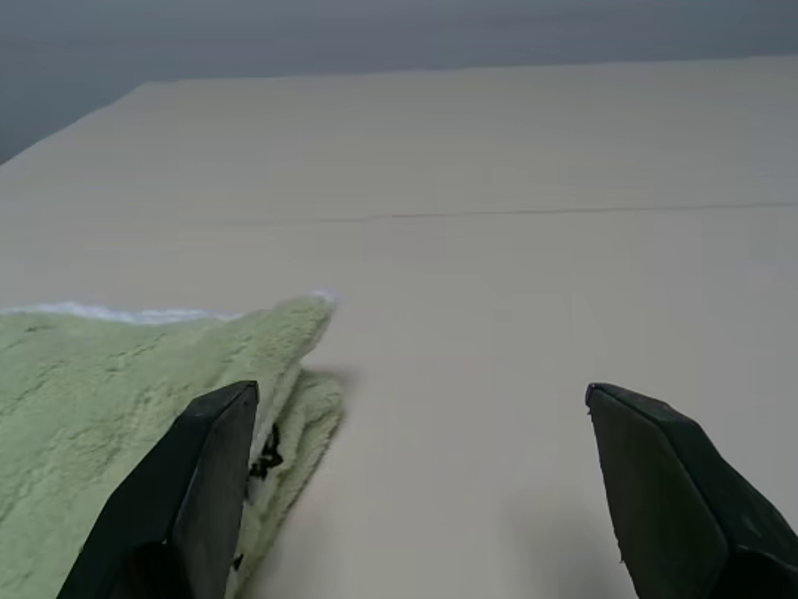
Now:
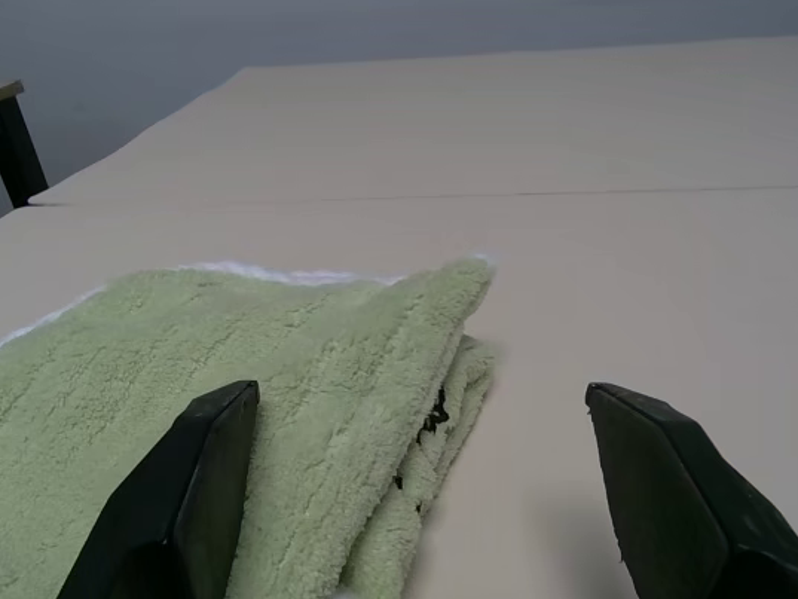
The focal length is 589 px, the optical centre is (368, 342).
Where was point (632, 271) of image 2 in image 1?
[493, 296]
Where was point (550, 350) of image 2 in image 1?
[406, 380]
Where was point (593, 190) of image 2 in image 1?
[468, 214]
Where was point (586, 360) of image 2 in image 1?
[438, 389]
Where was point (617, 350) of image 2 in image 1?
[469, 377]
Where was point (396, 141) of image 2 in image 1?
[286, 163]
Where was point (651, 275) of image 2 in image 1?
[510, 300]
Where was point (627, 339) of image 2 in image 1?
[480, 366]
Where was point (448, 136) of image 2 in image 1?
[338, 157]
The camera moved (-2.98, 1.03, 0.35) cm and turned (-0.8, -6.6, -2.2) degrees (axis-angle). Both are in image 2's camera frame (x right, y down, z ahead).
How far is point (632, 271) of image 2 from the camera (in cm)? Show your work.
Same point in image 1: (493, 296)
Lens distortion: small
Without the rotation = (493, 296) rotated by (0.8, 6.6, 2.2) degrees = (568, 292)
Disparity in x = 568 - 632 = -64 px
Pixels from centre = 568 - 368 = 200 px
Depth = (focal length · move right - pixels from centre · move ahead) / disparity = (589 · (-2.98) - 200 · 0.35) / (-64) = (-1755.22 - 70) / (-64) = -1825.22 / (-64) = 28.5 cm
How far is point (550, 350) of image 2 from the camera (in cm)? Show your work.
Same point in image 1: (406, 380)
Lens distortion: small
Without the rotation = (406, 380) rotated by (0.8, 6.6, 2.2) degrees = (474, 375)
Disparity in x = 474 - 550 = -76 px
Pixels from centre = 474 - 368 = 106 px
Depth = (focal length · move right - pixels from centre · move ahead) / disparity = (589 · (-2.98) - 106 · 0.35) / (-76) = (-1755.22 - 37.1) / (-76) = -1792.32 / (-76) = 23.6 cm
